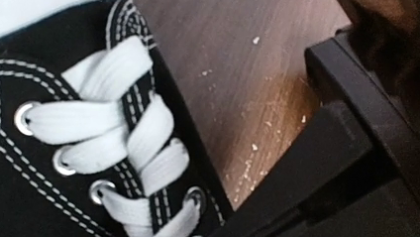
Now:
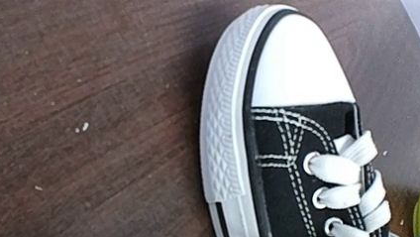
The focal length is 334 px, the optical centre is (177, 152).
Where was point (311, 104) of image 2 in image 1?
[7, 33]
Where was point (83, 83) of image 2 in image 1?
out of view
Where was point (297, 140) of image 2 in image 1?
out of view
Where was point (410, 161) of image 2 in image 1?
[302, 40]
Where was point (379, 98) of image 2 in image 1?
out of view
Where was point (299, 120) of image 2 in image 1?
out of view
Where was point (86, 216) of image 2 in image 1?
out of view
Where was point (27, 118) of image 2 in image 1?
out of view
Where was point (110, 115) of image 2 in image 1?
out of view
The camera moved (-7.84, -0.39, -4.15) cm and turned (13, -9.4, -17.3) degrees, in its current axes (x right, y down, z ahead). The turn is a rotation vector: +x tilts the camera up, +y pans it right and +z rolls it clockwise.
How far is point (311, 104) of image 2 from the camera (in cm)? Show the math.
Match in image 1: (7, 33)
Lens distortion: too large to triangulate
Depth by eye ≈ 13.1 cm
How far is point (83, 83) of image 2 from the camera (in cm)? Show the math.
Match in image 1: out of view, so can't triangulate
Depth by eye ≈ 12.4 cm
